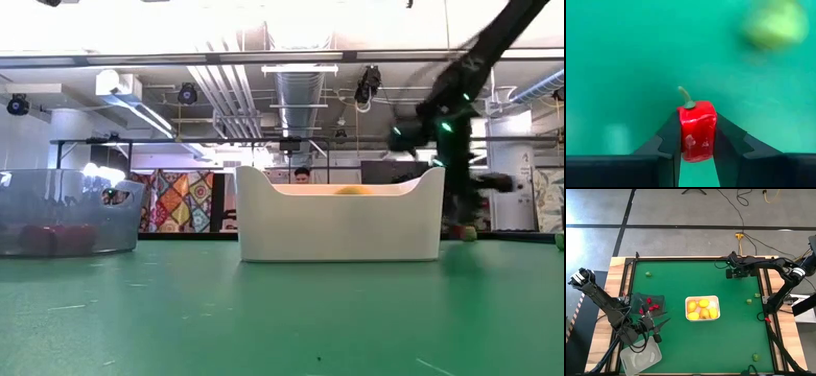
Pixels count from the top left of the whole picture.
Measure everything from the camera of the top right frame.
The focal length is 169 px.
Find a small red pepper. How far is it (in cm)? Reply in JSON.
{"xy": [696, 129], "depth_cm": 8.6}
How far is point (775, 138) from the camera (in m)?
0.139
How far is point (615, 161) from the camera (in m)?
0.034
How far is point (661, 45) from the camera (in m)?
0.121
